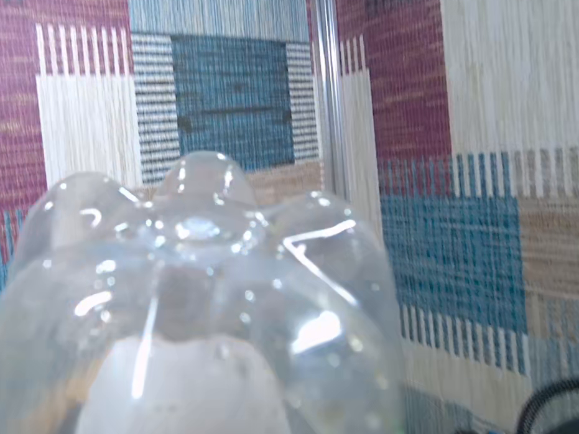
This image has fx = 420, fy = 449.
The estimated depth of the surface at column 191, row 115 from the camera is 639 millimetres.
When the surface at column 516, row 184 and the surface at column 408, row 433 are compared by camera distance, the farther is the surface at column 408, row 433.
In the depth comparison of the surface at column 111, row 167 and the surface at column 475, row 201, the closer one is the surface at column 111, row 167.
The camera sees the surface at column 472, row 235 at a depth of 744 millimetres.
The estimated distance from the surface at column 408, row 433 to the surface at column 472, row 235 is 395 millimetres.
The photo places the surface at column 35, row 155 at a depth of 472 millimetres.
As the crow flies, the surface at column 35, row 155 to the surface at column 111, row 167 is 105 millimetres.
